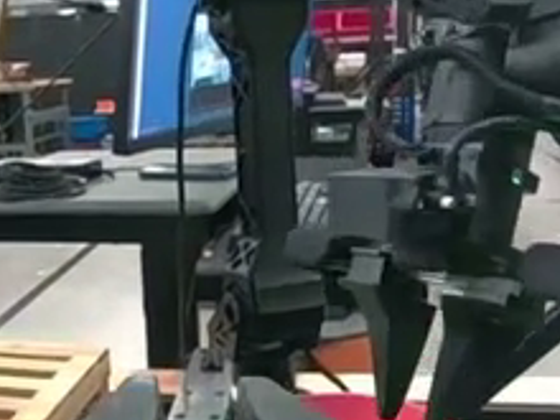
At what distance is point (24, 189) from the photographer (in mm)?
1202

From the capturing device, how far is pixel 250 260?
2.283 ft

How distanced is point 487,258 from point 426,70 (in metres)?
0.11

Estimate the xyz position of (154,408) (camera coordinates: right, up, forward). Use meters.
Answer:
(-0.014, -0.023, 0.092)

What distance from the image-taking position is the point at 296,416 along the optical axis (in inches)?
3.63

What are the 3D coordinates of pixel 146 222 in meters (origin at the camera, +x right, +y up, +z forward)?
(-0.187, -0.018, 1.128)

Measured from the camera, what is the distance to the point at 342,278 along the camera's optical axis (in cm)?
47.9

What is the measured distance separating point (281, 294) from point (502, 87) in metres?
0.30

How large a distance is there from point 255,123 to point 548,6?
0.969ft

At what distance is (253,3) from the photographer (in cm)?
66.1

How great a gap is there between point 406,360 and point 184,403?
13.71 inches

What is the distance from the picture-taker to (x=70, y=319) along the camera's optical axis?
11.793 ft

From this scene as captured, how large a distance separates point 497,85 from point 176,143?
677 mm

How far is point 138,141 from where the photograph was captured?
979 mm

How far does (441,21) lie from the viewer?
1.571 feet

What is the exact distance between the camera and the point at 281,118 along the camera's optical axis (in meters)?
0.69

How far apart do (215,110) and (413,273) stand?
2.477 feet

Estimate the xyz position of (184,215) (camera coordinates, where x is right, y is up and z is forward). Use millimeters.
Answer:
(-133, -7, 1122)
